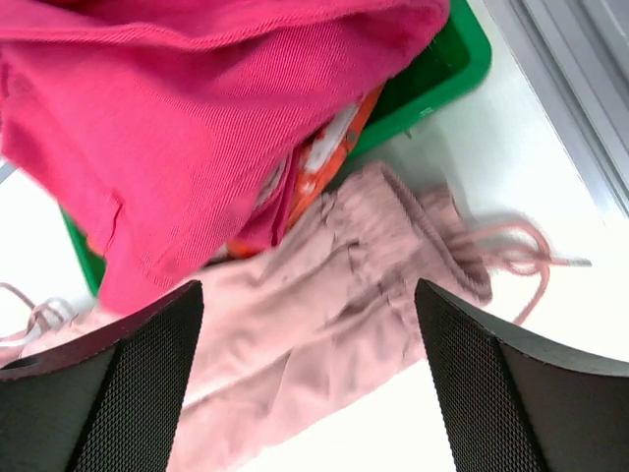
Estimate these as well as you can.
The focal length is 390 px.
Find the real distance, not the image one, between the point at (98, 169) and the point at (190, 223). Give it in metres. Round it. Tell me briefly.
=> Straight line: 0.07 m.
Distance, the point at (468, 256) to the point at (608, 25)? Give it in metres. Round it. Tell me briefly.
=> 0.17 m
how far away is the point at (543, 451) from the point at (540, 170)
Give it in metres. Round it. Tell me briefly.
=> I'd say 0.24 m.
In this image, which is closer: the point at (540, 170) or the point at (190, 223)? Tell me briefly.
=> The point at (190, 223), I think.
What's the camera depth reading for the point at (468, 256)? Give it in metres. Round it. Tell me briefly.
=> That's 0.27 m.
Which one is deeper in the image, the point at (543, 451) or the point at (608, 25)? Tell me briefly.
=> The point at (608, 25), by depth.
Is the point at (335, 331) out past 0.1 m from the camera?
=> yep
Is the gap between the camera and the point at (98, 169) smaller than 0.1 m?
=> nope
